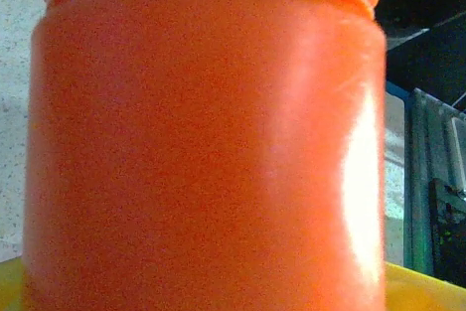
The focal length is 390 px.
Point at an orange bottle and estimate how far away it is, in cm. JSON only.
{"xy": [204, 215], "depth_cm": 4.5}
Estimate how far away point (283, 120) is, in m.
0.046
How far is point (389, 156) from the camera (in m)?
0.470
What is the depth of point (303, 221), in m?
0.046
